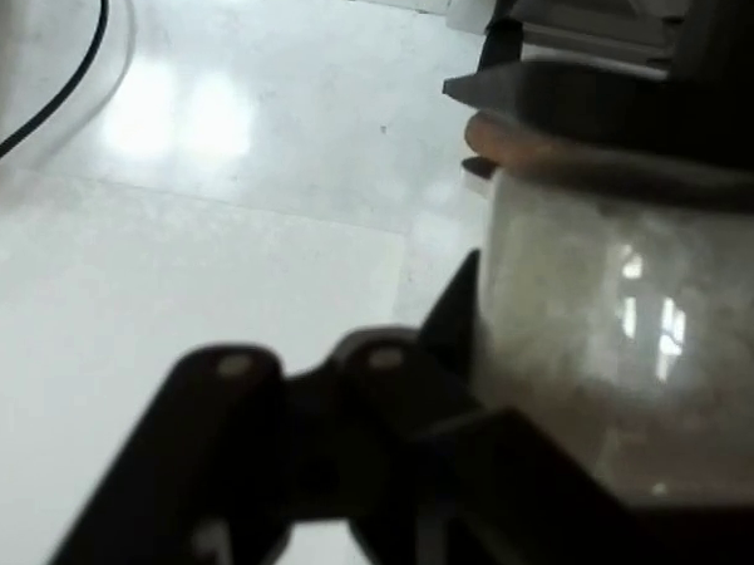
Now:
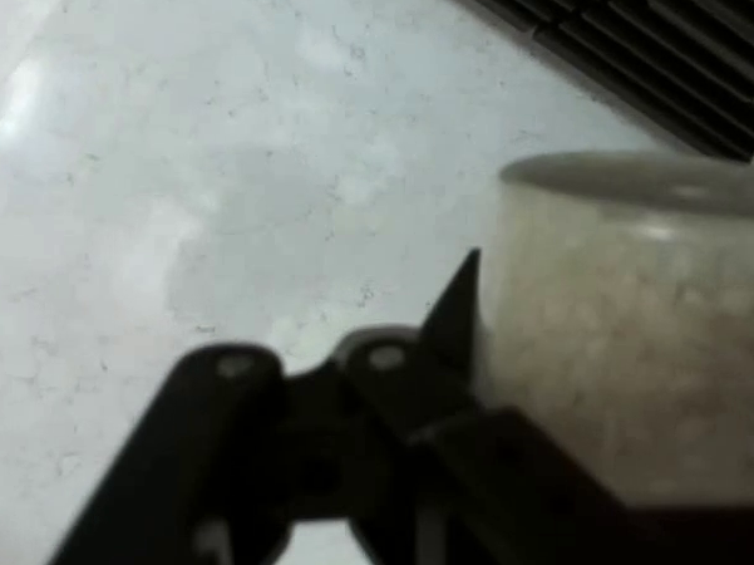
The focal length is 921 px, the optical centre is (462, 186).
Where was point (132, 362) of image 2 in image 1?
hidden
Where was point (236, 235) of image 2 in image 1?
hidden
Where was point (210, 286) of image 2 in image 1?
hidden
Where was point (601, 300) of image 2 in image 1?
moved
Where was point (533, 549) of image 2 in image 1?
on the gripper
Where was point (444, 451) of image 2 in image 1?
on the gripper
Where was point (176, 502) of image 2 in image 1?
on the gripper
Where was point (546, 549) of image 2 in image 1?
on the gripper
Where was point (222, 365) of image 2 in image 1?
on the gripper
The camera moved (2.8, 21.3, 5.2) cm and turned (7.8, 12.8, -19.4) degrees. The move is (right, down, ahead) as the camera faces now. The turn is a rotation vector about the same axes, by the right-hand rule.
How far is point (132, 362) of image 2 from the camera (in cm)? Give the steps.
Same point in image 1: hidden, so can't triangulate
Estimated depth ≈ 56.2 cm
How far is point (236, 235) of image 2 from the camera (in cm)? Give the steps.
Same point in image 1: hidden, so can't triangulate
Estimated depth ≈ 57.5 cm
